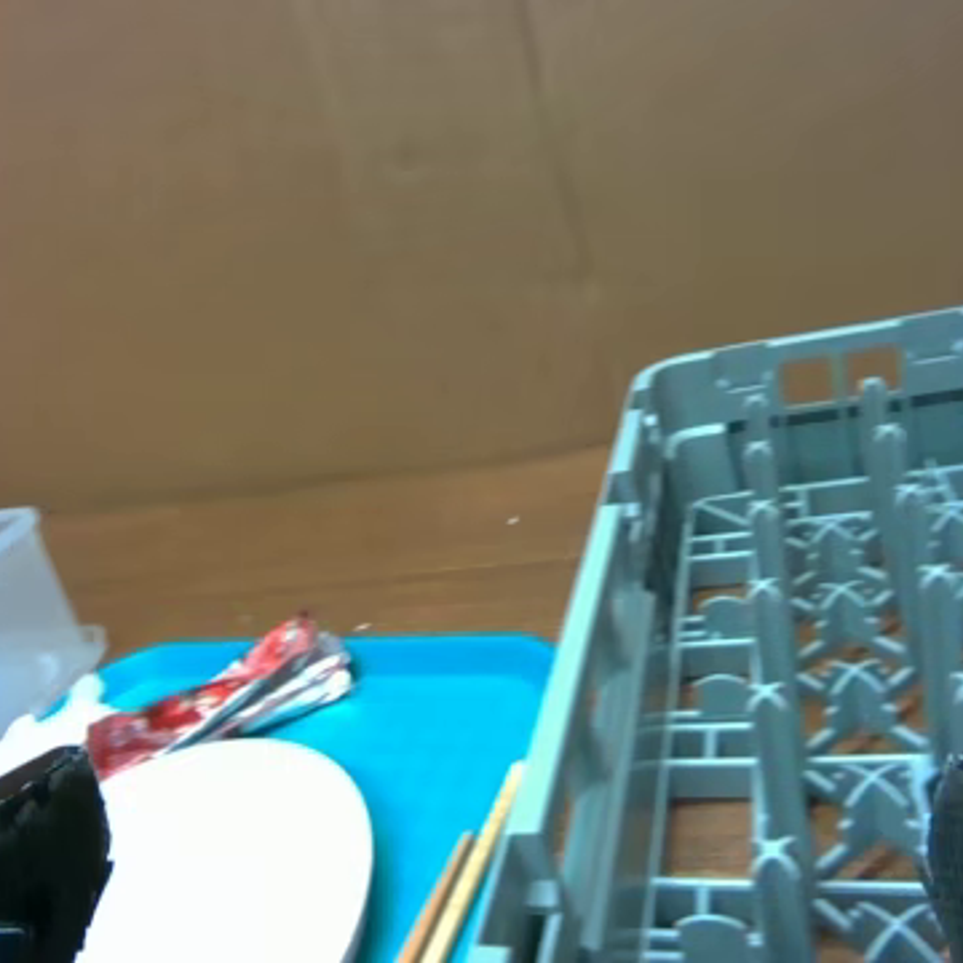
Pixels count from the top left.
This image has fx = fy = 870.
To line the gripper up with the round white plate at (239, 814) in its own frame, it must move 21cm down.
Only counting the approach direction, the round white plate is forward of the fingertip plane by 20cm.
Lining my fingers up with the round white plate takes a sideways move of 12cm to the left.
